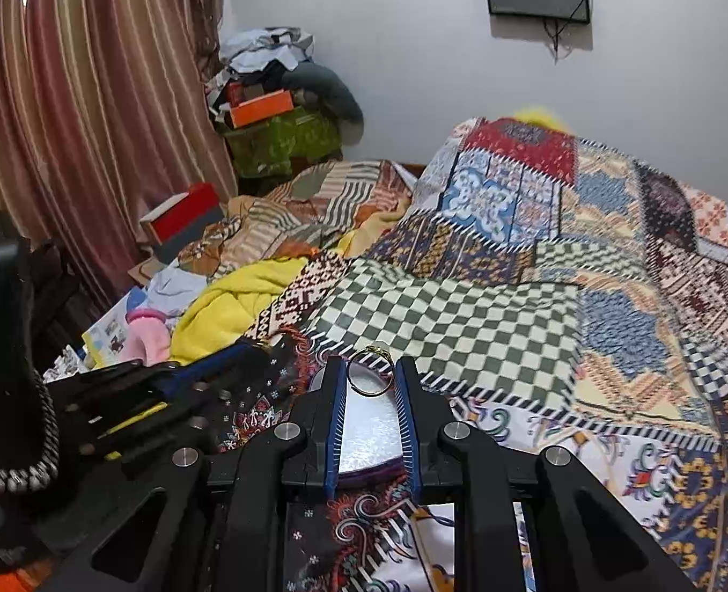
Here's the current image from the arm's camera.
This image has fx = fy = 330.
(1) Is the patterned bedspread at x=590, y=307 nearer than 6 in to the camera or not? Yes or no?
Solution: no
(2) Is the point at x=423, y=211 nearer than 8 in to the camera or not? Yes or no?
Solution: no
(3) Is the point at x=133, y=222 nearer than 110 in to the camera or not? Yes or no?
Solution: yes
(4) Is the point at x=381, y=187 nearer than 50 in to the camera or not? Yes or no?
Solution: yes
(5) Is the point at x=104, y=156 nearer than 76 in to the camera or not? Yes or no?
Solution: yes
